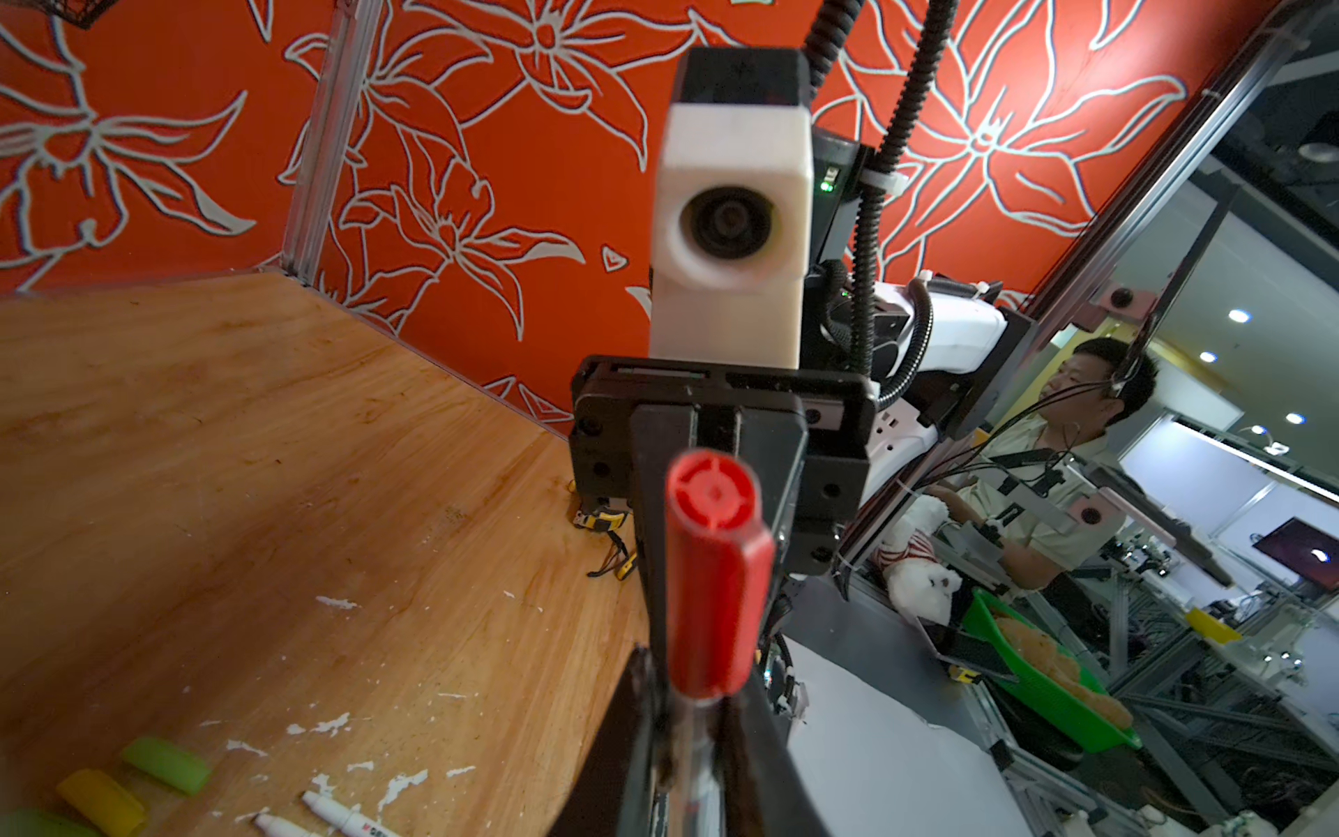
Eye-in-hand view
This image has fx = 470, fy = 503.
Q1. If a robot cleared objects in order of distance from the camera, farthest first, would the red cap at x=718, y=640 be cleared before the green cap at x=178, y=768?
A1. No

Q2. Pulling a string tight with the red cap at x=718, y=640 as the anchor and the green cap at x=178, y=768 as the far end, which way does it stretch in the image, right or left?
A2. Left

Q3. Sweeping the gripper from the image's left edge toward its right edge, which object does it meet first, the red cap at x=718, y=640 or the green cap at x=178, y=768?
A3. The green cap

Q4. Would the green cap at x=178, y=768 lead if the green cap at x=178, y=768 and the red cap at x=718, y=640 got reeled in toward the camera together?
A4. No

